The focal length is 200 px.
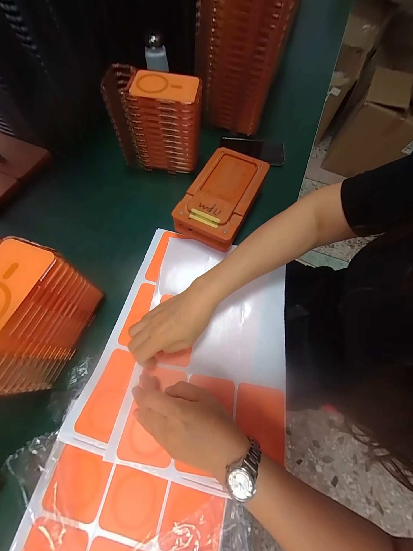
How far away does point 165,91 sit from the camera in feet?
1.095

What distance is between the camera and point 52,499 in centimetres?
23.9

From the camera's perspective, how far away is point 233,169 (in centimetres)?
38.2

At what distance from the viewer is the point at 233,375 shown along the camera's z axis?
1.006ft

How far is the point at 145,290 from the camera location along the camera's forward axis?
0.356 metres

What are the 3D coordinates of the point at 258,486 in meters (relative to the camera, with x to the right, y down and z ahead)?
(0.057, 0.232, 0.217)

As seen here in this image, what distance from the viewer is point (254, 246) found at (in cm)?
28.9

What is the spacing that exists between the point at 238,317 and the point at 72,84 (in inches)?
28.89

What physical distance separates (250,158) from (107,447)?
0.521m

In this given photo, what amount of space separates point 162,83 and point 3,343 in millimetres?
440

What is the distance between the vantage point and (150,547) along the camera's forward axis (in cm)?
22.5

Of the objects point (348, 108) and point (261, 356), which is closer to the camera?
point (261, 356)

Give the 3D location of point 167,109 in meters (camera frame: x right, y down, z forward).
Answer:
(-0.067, -0.285, 0.338)

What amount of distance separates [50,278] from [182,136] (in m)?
0.339

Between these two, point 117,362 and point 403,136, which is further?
point 403,136

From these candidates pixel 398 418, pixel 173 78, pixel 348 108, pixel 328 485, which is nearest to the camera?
pixel 398 418

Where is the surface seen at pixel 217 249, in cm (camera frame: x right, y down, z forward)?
(2.1, -4.9, 36.4)

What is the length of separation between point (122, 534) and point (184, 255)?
14.79 inches

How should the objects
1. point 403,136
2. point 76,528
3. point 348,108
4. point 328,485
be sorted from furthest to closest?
point 348,108 → point 403,136 → point 328,485 → point 76,528

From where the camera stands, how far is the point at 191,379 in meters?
0.299

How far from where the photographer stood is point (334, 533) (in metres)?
0.197

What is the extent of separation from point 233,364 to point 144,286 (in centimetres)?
20.4
